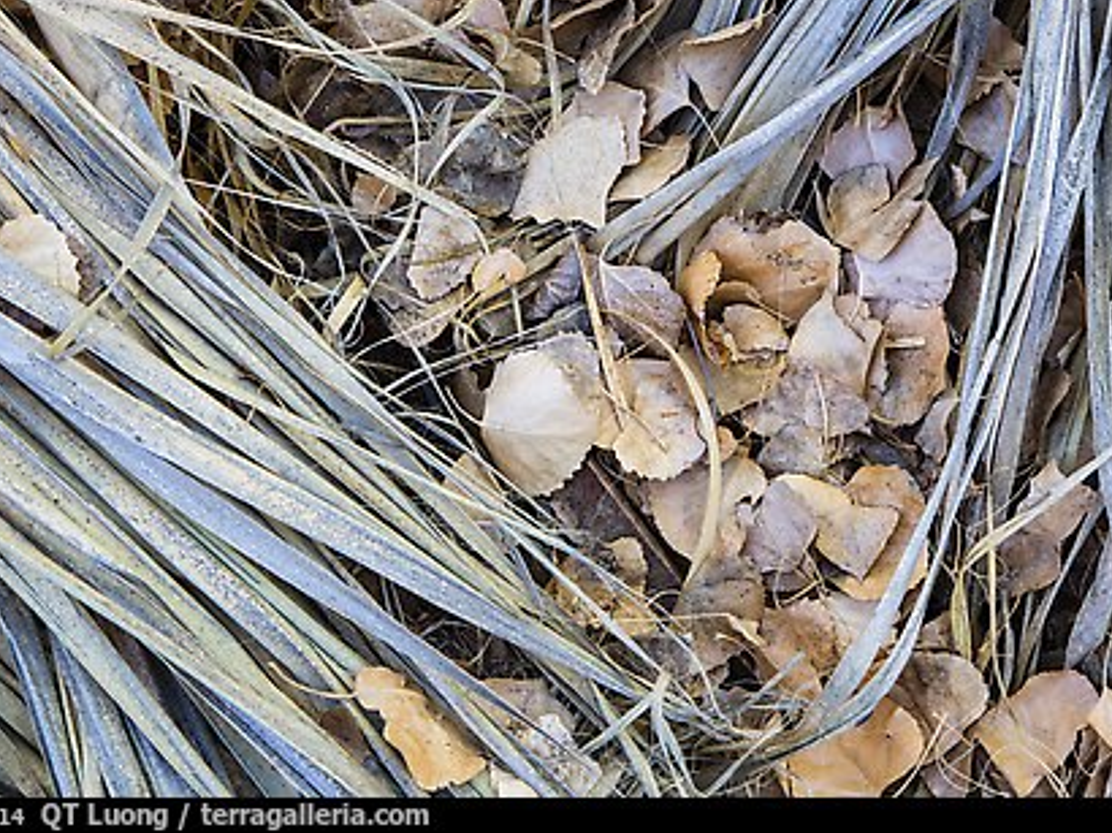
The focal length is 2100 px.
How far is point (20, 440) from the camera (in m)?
0.691
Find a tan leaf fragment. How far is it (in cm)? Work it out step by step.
Position in the image: (546, 413)
Opposite edges: (522, 489), (570, 335)
Span in pixels = sqrt((570 - 522)^2 + (489 - 335)^2) = 161 px
Actual span: about 5.5 cm
Depth = focal length * actual span / span in pixels = 2100 * 5.5 / 161 = 71.7 cm
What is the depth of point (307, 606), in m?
0.705
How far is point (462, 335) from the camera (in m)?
0.732
